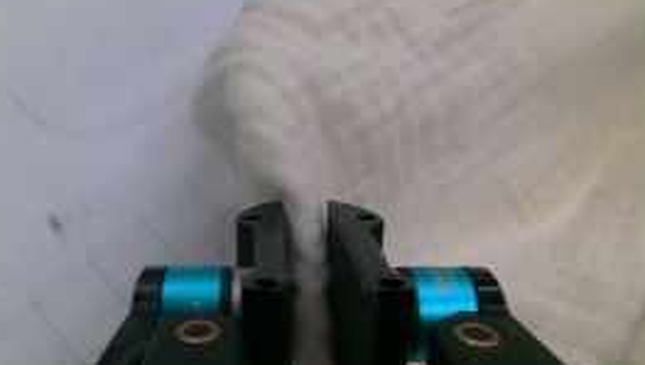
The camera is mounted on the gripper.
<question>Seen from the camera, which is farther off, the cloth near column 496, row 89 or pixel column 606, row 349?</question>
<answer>the cloth near column 496, row 89</answer>
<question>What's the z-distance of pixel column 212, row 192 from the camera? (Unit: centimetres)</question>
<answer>16.8 cm</answer>
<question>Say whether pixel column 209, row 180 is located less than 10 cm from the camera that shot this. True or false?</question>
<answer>false</answer>
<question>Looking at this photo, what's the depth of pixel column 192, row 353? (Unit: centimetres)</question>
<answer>6.3 cm</answer>
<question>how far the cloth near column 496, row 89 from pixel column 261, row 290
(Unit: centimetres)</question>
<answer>12.5 cm</answer>
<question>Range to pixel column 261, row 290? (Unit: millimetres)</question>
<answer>77 mm</answer>
